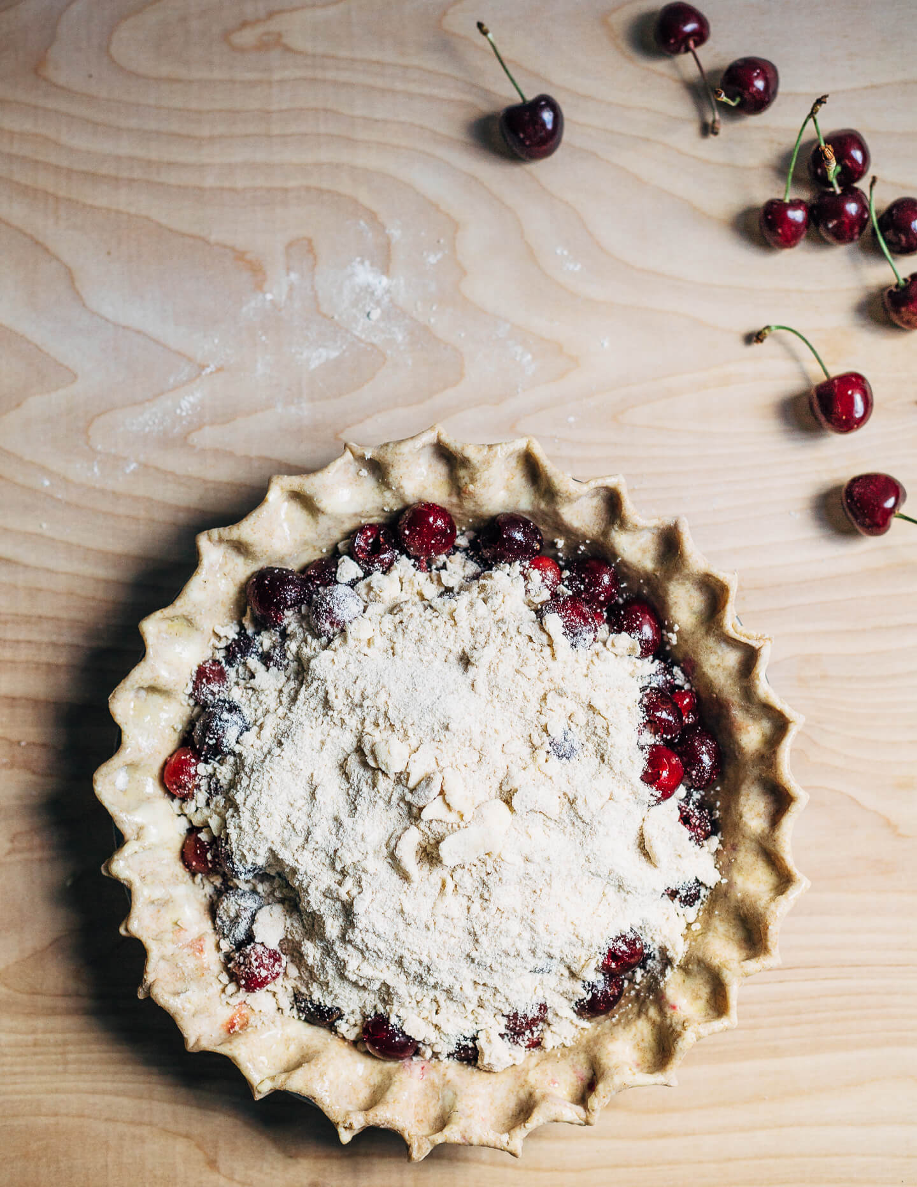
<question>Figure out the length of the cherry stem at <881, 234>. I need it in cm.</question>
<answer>4.4 cm</answer>
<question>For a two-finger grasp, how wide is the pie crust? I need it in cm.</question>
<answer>25.3 cm</answer>
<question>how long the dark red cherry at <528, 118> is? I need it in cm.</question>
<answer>6.0 cm</answer>
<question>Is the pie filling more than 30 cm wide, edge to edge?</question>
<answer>no</answer>
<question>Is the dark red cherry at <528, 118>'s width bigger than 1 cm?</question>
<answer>yes</answer>
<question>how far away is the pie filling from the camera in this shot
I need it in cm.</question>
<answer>44.3 cm</answer>
